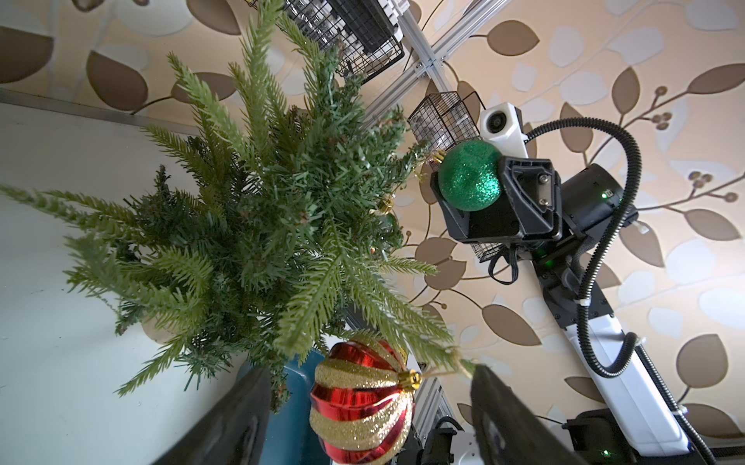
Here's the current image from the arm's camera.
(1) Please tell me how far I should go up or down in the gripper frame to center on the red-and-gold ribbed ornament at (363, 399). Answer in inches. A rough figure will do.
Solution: Shift 3 inches down.
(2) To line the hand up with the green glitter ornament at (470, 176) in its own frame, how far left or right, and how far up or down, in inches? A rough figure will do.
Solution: Shift 3 inches to the right and 1 inch up.
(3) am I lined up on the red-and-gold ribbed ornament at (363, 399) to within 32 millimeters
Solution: nope
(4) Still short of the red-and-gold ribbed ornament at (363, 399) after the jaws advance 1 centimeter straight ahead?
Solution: yep
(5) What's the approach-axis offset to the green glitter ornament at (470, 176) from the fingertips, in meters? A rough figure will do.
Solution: I'd say 0.16 meters.
